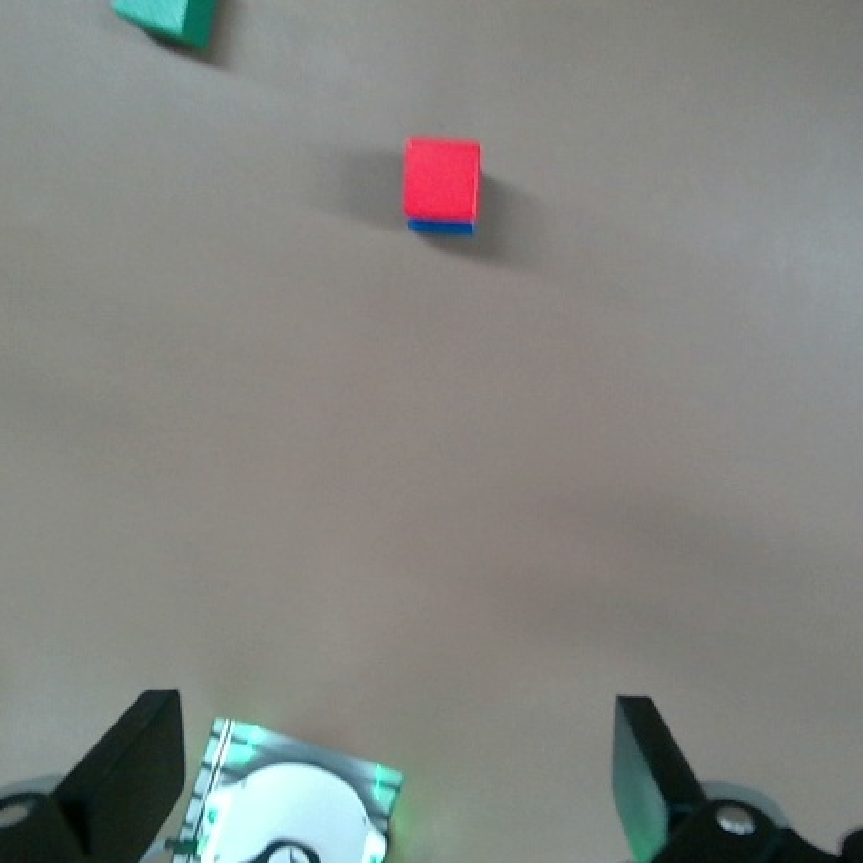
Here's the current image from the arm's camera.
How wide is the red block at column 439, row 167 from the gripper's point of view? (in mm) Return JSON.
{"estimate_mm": 50}
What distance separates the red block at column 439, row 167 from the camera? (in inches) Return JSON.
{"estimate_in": 18.9}
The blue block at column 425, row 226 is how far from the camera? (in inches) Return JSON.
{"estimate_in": 21.3}
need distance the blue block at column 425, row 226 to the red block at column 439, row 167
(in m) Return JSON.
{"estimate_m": 0.066}
